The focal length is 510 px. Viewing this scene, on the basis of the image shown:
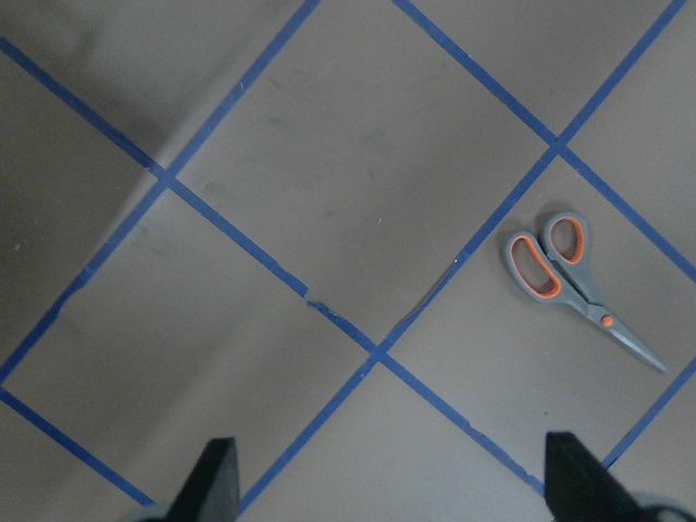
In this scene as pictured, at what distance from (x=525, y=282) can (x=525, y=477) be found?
18.8 centimetres

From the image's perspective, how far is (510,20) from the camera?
0.43 meters

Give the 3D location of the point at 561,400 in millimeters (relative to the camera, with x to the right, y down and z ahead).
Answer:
(197, 130, 470)

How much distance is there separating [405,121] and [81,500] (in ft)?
1.47

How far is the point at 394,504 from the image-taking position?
18.65 inches

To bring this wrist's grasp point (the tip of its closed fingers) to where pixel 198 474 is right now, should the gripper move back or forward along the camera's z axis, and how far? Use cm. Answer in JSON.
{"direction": "back", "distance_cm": 3.8}

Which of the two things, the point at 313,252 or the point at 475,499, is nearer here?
the point at 313,252

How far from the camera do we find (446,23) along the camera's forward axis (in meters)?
0.43

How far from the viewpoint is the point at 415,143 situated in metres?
0.44

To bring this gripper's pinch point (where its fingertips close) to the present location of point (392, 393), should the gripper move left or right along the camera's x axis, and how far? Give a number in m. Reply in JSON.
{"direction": "right", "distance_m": 0.026}

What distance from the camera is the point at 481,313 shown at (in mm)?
457

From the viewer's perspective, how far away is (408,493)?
0.47 m

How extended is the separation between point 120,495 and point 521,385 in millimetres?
381

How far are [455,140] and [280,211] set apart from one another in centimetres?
16.4

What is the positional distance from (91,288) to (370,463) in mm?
294

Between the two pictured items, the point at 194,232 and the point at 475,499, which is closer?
the point at 194,232

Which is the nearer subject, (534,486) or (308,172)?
(308,172)

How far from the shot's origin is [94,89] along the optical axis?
420 millimetres

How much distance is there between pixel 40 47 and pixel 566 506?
1.590 ft

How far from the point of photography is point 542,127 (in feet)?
1.45

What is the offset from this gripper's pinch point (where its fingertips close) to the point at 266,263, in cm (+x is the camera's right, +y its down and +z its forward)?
(-8.5, -5.5, 28.3)

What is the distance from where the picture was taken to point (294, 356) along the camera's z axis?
1.487 feet

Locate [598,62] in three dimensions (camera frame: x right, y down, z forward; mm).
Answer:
(215, -172, 437)

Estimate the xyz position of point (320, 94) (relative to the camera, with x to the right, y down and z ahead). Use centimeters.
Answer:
(-2.5, -14.2, 42.9)

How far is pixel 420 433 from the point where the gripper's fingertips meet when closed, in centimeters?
32.8
